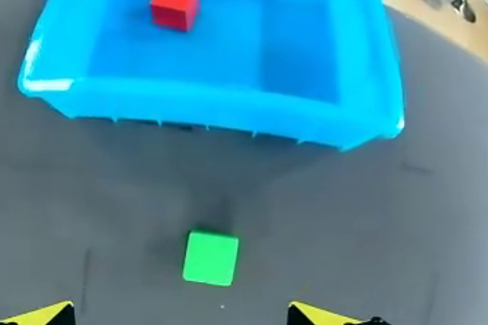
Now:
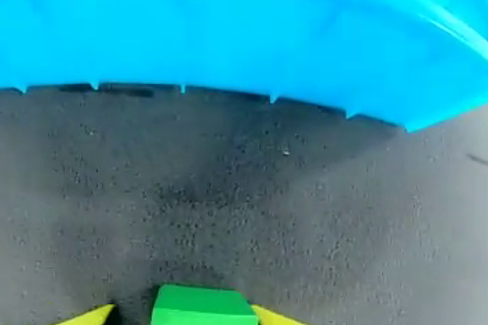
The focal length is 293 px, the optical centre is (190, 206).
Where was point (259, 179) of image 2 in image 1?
[248, 177]
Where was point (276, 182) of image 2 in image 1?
[257, 179]
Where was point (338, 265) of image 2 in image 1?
[293, 227]
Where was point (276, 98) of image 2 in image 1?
[256, 133]
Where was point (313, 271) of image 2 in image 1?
[278, 230]
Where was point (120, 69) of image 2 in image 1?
[176, 116]
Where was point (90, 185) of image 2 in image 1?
[157, 177]
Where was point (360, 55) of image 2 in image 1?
[295, 117]
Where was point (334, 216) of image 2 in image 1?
[291, 199]
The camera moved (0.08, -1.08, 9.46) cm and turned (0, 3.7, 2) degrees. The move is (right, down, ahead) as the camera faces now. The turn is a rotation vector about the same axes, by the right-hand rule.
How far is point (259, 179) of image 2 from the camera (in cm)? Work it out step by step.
Same point in image 1: (248, 177)
Lens distortion: small
Corrected for the turn = (248, 177) rotated by (0, -3.7, -2) degrees = (228, 176)
Disparity in x = 228 - 259 = -31 px
Pixels from centre = 228 - 190 = 38 px
Depth = (focal length * move right - pixels from centre * move ahead) / disparity = (293 * 0.08 - 38 * 9.46) / (-31) = (23.44 - 359.48) / (-31) = -336.04 / (-31) = 10.8 cm
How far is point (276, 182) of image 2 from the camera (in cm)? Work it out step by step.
Same point in image 1: (257, 179)
Lens distortion: small
Corrected for the turn = (257, 179) rotated by (0, -3.7, -2) degrees = (236, 177)
Disparity in x = 236 - 276 = -40 px
Pixels from centre = 236 - 190 = 46 px
Depth = (focal length * move right - pixels from centre * move ahead) / disparity = (293 * 0.08 - 46 * 9.46) / (-40) = (23.44 - 435.16) / (-40) = -411.72 / (-40) = 10.3 cm
